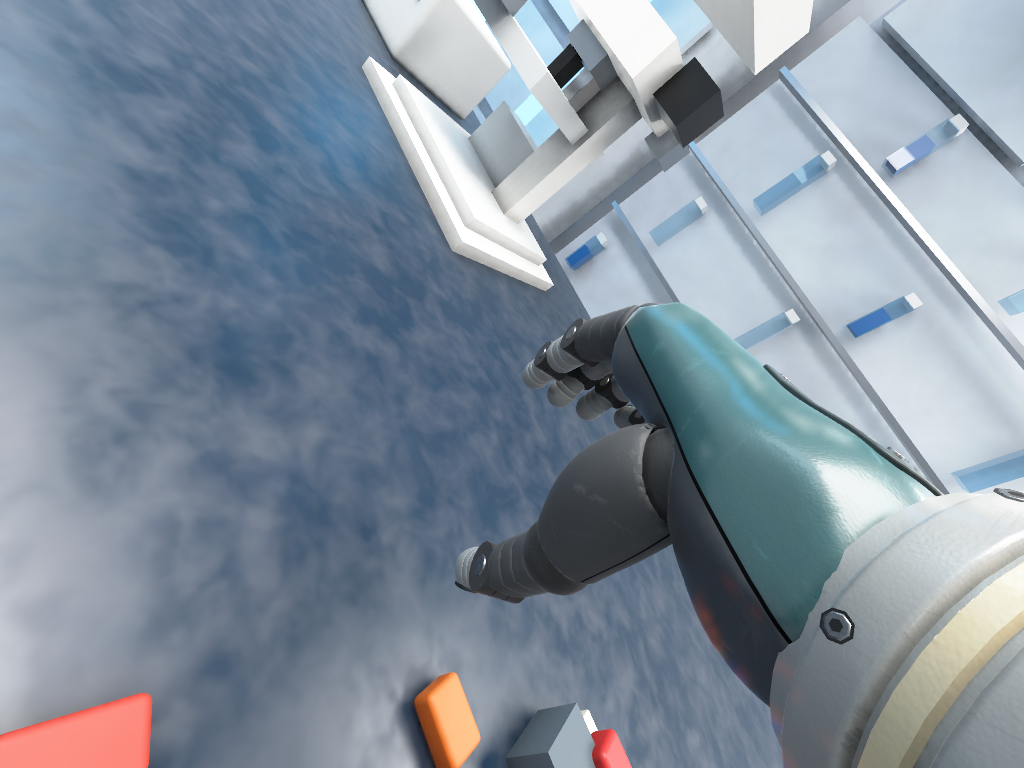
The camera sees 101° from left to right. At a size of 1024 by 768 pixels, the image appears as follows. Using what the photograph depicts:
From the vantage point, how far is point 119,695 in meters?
0.21

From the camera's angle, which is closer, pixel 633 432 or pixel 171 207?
pixel 633 432

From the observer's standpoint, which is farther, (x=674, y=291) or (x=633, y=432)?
(x=674, y=291)

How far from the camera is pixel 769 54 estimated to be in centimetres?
79.9

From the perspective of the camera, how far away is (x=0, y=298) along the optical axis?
0.25 m

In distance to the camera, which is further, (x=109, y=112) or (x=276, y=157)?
(x=276, y=157)

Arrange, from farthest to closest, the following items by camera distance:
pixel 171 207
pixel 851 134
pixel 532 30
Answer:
1. pixel 532 30
2. pixel 851 134
3. pixel 171 207

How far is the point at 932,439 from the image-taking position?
1.81 metres

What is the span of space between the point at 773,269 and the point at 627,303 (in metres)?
0.72

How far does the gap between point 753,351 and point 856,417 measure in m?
0.52

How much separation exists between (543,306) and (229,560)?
0.88 m

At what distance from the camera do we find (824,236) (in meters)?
2.00

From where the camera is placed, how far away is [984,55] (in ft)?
5.58

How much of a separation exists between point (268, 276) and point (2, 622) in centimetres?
31.0

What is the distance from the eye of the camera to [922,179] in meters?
1.82

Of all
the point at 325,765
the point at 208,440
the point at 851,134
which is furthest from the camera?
the point at 851,134

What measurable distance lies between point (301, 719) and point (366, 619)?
7.0 centimetres

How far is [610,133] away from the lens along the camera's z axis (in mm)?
901

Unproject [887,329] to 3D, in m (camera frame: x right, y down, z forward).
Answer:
(1.659, -0.241, 1.882)

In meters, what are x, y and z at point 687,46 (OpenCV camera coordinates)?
(0.816, -1.570, 1.982)

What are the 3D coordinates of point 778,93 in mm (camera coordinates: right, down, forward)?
(1306, -1423, 2087)

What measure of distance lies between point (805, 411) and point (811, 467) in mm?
18

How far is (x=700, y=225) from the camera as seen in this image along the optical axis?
2264 mm
